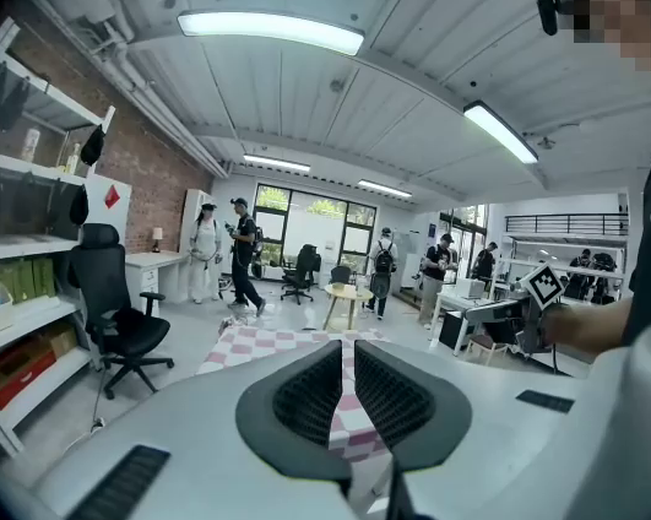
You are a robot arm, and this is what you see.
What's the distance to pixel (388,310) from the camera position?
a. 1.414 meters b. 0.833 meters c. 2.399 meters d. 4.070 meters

d

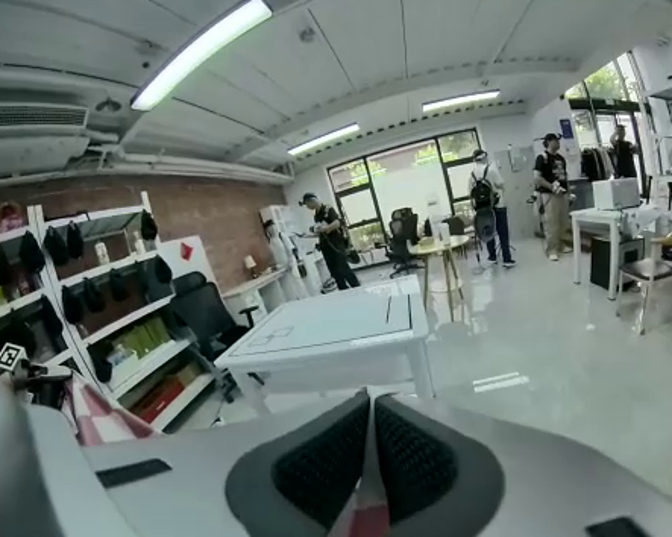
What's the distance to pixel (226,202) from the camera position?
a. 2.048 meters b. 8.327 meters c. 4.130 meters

c

